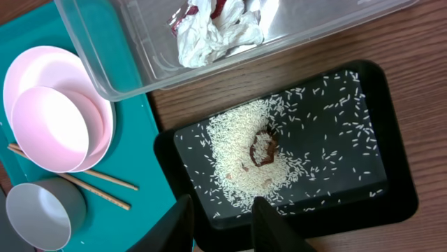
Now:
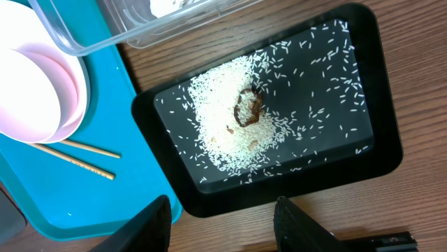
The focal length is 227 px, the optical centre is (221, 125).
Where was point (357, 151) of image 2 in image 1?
[371, 194]
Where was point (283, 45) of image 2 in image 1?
[298, 91]
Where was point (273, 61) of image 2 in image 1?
[288, 106]
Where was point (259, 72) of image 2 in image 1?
[274, 115]
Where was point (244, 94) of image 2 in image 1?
[259, 135]
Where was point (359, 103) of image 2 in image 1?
[371, 148]
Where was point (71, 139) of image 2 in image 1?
[94, 169]
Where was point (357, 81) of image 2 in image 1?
[369, 126]
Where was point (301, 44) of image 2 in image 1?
[314, 91]
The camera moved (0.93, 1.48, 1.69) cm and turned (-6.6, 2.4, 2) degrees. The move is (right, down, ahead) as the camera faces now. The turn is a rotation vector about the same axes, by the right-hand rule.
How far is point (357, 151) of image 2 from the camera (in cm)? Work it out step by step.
In image 1: (371, 194)
Lens distortion: small
Without the rotation = (371, 194) rotated by (6.6, -2.4, -2) degrees = (356, 160)
Parallax in y = 160 - 151 = 9 px, too small to triangulate
Depth by eye: about 28.6 cm
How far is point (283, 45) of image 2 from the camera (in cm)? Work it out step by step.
In image 1: (298, 91)
Lens distortion: small
Without the rotation = (298, 91) rotated by (6.6, -2.4, -2) degrees = (288, 62)
Parallax in y = 62 - 45 = 17 px
Pixels from centre = 62 - 125 = -63 px
Depth = (focal length * move down - pixels from centre * move ahead) / parallax = (227 * 1.48 - (-63) * 1.69) / 17 = (335.96 - (-106.47)) / 17 = 442.43 / 17 = 26.0 cm
